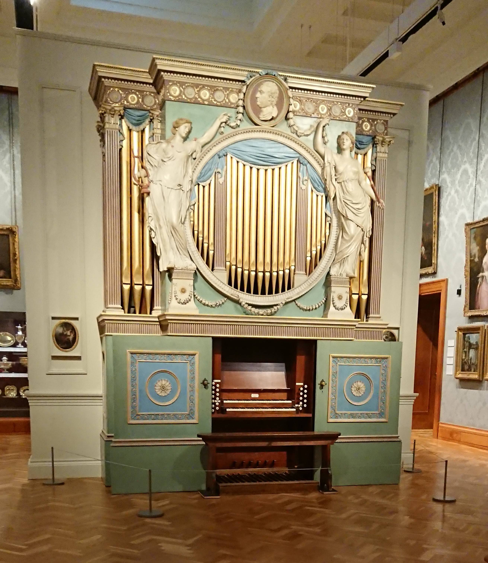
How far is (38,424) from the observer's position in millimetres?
6473

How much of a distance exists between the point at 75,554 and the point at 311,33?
814cm

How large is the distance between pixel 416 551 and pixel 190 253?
347cm

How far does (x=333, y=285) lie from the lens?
6.46 metres

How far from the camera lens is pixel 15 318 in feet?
32.4

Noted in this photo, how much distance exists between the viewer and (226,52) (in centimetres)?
964

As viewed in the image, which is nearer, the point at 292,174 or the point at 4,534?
the point at 4,534

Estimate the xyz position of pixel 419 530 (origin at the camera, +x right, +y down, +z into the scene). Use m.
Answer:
(1.50, 2.13, 4.89)

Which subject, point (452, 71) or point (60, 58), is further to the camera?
point (452, 71)

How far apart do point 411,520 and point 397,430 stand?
1.54 metres

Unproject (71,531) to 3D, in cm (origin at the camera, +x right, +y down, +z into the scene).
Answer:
(-142, 204, 469)

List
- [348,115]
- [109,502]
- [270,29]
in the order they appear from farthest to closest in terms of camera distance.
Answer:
[270,29] → [348,115] → [109,502]

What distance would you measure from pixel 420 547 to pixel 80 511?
297 cm

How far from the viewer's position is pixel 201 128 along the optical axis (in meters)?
6.15

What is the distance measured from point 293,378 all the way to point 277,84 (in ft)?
10.7

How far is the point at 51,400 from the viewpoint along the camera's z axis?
651 centimetres

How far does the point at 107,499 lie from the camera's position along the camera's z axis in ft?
18.4

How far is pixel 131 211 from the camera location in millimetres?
6312

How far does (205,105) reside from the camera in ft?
20.1

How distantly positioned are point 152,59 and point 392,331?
4524 millimetres

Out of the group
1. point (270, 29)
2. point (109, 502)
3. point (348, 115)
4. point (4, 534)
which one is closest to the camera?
point (4, 534)

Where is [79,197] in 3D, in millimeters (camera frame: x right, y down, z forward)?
(-1909, -972, 6625)

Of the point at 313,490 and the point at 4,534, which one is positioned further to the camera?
the point at 313,490
